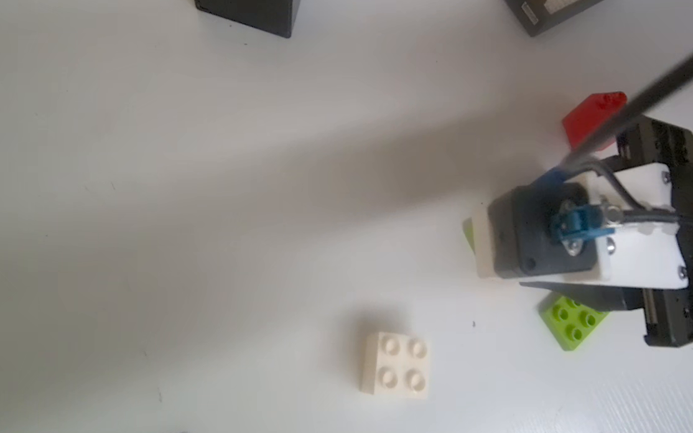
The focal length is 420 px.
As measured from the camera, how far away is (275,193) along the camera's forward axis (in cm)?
28.4

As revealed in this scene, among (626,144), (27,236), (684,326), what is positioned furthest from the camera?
(27,236)

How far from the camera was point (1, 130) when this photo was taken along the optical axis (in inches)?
10.66

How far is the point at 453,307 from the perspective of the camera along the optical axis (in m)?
0.279

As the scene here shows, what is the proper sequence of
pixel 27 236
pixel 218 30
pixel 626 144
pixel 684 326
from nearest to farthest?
pixel 684 326 < pixel 626 144 < pixel 27 236 < pixel 218 30

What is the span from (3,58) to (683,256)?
1.314ft

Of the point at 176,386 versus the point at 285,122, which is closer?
the point at 176,386

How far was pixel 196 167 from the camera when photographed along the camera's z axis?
281mm

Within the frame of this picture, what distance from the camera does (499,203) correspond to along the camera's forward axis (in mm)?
166

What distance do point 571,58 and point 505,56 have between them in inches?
2.72

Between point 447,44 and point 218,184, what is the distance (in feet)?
0.695

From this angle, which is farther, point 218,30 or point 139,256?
point 218,30

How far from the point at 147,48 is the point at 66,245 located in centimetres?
13.1

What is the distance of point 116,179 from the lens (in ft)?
0.892

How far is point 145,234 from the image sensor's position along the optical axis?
0.869ft

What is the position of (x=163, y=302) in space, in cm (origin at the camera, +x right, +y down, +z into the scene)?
(-10.4, 4.7, 25.5)

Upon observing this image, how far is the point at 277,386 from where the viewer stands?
250mm

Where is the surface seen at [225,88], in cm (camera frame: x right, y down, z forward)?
(-8.1, -8.2, 30.1)

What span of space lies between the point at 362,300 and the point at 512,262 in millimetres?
129

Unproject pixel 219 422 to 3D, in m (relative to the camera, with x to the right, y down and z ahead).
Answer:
(-0.069, 0.107, 0.241)

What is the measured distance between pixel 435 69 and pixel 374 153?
0.091 metres

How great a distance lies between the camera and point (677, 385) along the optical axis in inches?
11.27
